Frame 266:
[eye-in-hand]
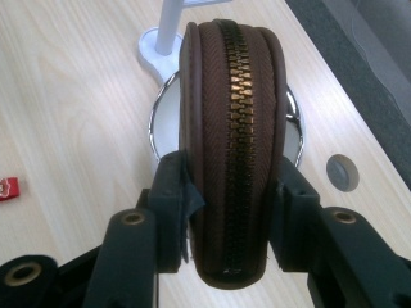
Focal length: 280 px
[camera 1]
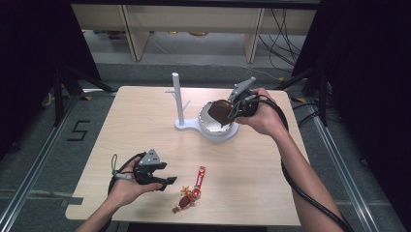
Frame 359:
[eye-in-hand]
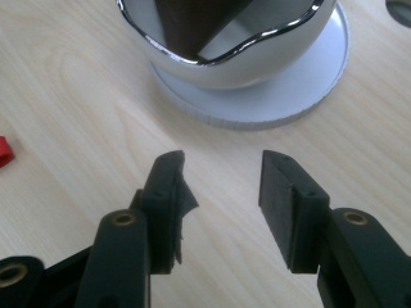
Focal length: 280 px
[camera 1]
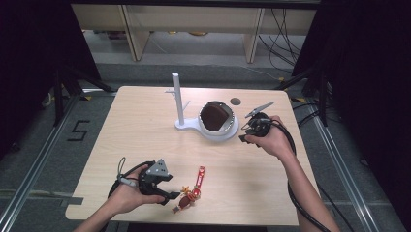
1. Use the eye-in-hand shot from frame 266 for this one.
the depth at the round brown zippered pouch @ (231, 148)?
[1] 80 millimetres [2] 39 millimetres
1
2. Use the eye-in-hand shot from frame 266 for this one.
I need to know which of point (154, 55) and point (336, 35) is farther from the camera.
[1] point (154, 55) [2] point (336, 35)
2
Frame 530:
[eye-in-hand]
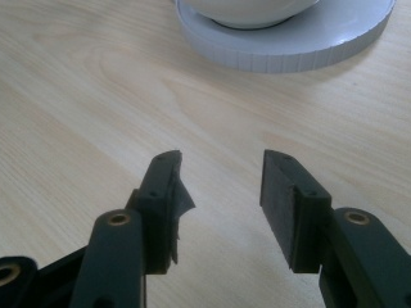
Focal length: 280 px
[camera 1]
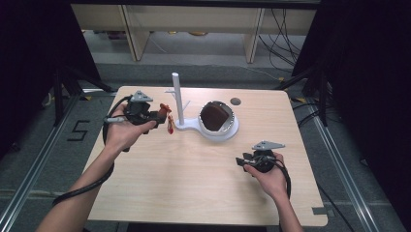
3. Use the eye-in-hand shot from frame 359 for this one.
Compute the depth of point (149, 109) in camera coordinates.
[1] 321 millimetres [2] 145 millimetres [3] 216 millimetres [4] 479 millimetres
3
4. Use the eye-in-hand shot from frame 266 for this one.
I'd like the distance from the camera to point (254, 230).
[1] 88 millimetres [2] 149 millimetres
1
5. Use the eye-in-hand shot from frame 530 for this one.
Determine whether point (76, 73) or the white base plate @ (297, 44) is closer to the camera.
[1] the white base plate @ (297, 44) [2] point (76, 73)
1
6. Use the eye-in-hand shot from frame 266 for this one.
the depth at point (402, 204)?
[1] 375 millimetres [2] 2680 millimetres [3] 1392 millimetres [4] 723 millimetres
1
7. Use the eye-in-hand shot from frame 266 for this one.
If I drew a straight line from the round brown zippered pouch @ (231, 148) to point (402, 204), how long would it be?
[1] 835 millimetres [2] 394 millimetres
2
